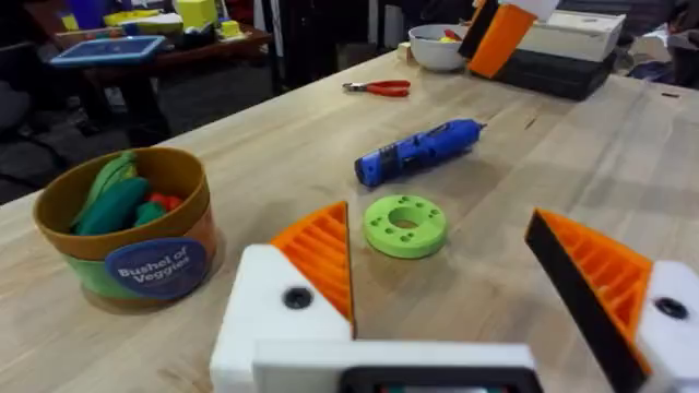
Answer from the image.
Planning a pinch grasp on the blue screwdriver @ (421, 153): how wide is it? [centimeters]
Approximately 4.7 centimeters

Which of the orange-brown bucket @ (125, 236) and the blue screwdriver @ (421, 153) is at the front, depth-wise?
The orange-brown bucket

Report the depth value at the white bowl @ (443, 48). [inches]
Approximately 31.8 inches

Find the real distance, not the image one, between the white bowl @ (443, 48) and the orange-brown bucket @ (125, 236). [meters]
Approximately 0.709 meters

